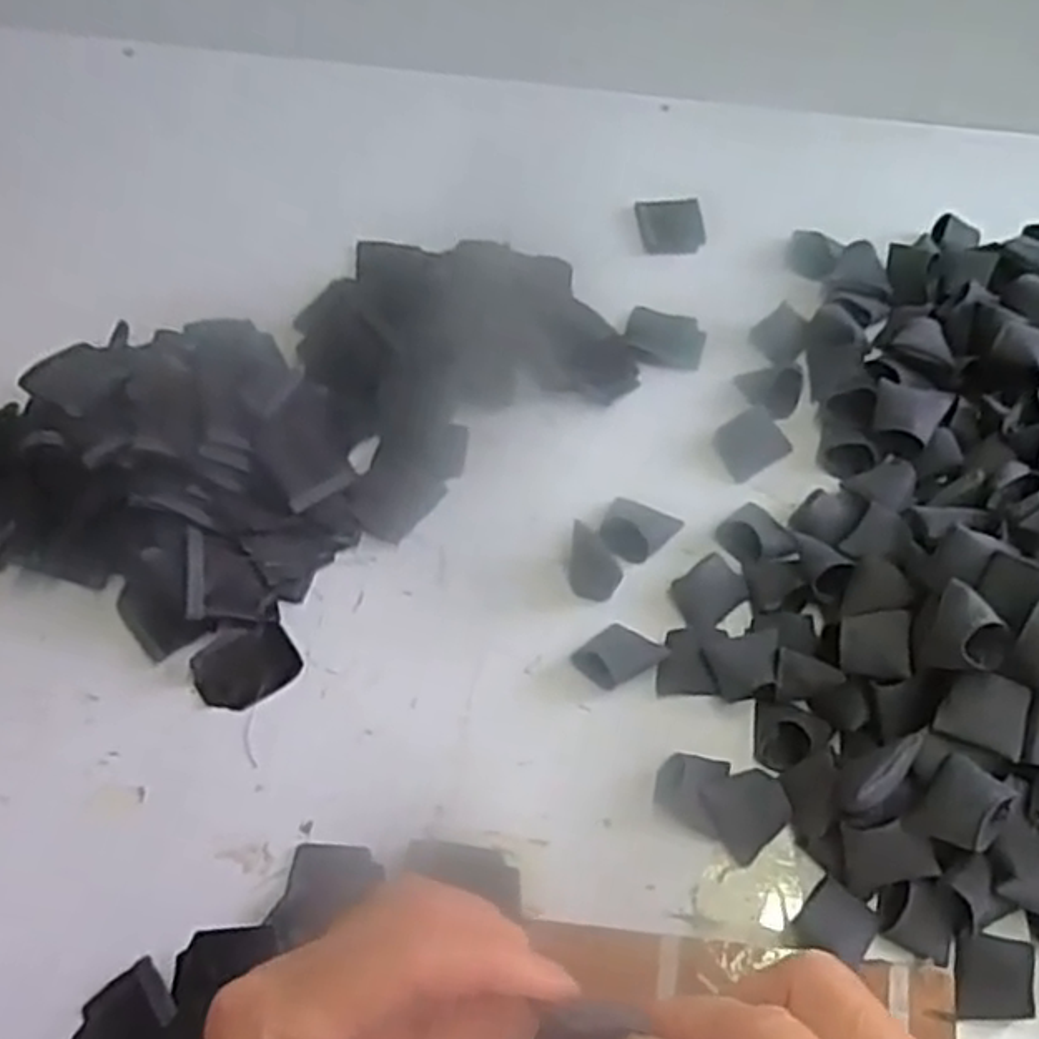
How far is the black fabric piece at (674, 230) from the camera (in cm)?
75.6
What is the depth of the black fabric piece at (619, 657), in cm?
55.6
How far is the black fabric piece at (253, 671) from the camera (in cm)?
55.6
